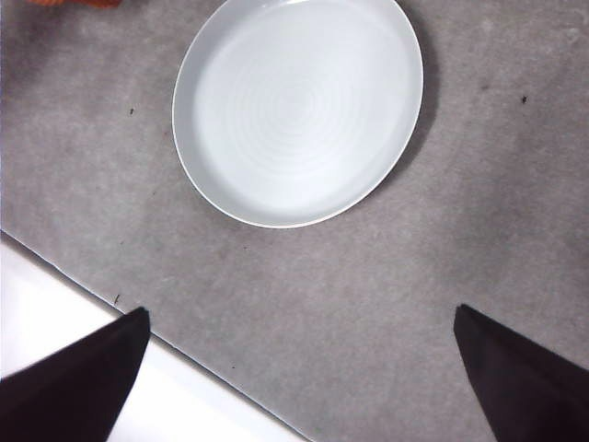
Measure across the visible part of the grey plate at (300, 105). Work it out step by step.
Actual size ~ 18.2 cm
Opposite edges: (172, 114), (418, 114)
Size in pixels = 418 - 172 = 246 px
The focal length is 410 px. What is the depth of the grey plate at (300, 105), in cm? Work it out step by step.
Distance = focal length * actual size / size in pixels = 410 * 18.2 / 246 = 30.3 cm
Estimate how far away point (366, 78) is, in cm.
28.6
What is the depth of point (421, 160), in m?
0.271
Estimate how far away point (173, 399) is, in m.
0.312
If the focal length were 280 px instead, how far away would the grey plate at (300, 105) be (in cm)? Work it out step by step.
Distance = focal length * actual size / size in pixels = 280 * 18.2 / 246 = 20.7 cm
